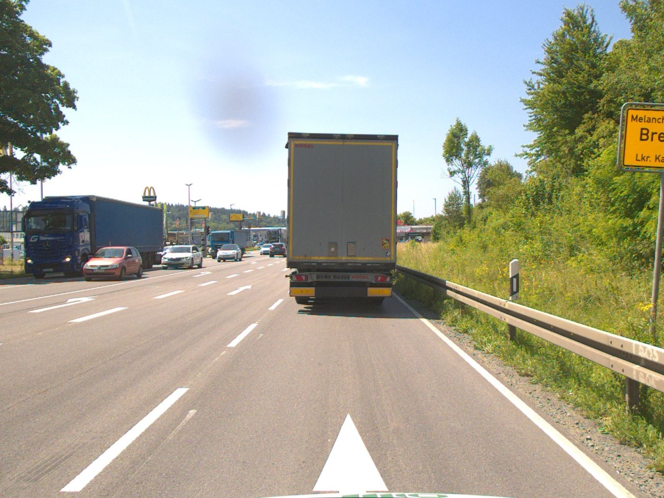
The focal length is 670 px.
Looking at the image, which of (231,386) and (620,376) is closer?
(620,376)

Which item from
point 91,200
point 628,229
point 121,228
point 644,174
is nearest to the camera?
point 644,174

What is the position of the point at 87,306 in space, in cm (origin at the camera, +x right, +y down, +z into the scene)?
(-604, 137, 1684)

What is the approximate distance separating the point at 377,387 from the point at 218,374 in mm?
2007

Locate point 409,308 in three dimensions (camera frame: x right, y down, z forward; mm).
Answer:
(1965, 1439, 16944)

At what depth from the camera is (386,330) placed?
1241cm

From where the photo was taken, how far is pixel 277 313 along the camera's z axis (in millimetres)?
15320

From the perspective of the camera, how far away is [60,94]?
3449 cm

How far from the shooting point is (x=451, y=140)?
4746 centimetres

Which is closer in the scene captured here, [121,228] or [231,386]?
[231,386]

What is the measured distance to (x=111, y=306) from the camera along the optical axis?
17240mm

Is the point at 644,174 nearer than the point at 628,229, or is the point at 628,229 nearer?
the point at 644,174

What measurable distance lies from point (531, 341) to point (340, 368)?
9.34 feet

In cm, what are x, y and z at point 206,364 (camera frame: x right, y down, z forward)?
(-163, 143, 880)

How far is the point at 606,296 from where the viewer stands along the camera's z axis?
44.7ft

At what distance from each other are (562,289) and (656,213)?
11.5 feet

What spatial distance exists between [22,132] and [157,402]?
109ft

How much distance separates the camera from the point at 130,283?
88.8ft

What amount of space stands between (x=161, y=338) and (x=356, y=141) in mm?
6407

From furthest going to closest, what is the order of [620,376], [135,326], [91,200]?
[91,200] > [135,326] > [620,376]

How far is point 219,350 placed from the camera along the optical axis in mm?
9954

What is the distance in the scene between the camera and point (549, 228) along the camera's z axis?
24.5 metres

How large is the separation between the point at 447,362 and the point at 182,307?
9.39 m
